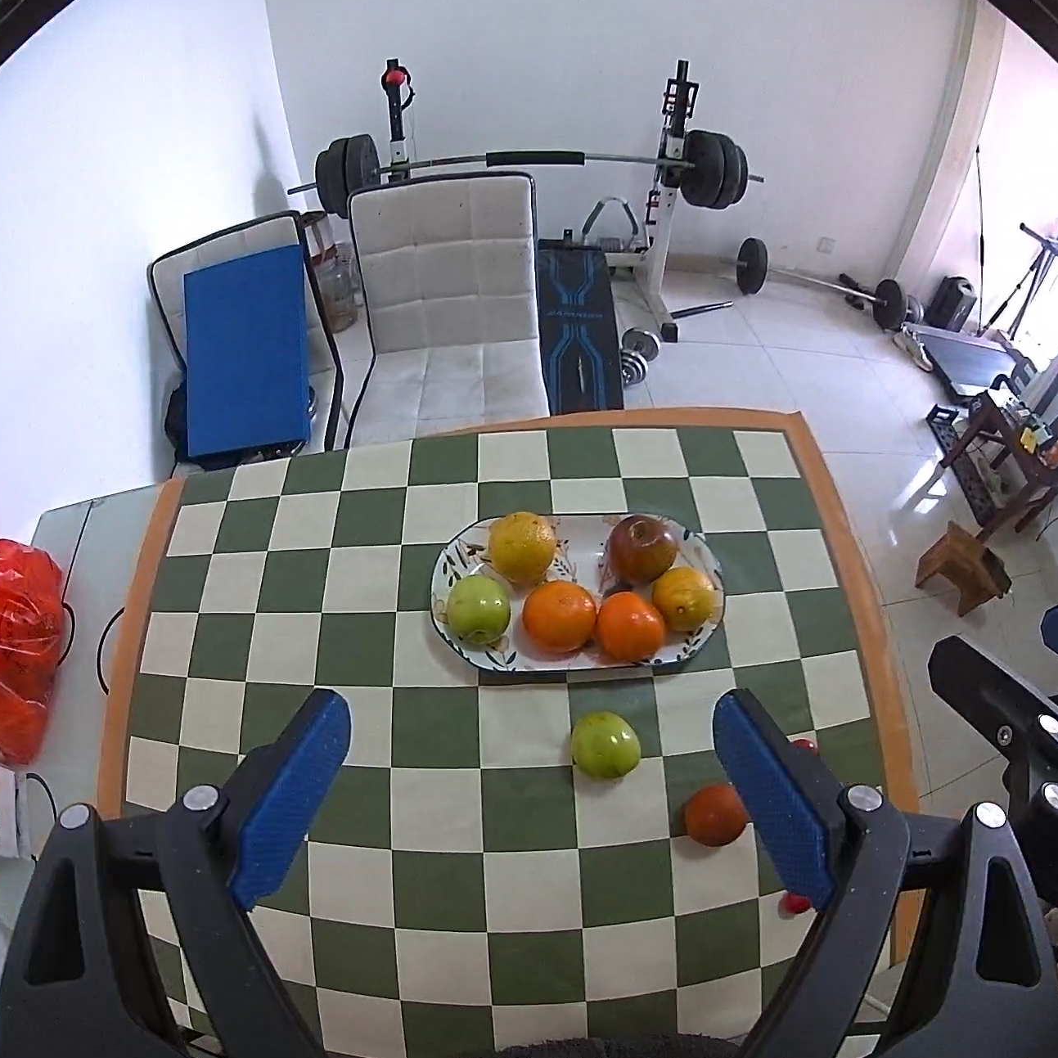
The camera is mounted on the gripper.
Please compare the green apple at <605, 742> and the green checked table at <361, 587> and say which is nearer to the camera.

That's the green apple.

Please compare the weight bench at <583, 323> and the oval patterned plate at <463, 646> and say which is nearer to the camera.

That's the oval patterned plate.

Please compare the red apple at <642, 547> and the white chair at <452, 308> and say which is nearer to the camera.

That's the red apple.

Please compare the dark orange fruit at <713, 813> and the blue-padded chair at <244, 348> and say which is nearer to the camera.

That's the dark orange fruit.

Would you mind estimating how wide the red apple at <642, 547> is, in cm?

6.8cm wide.

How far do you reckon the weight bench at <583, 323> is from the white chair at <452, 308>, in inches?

The distance is about 27.1in.

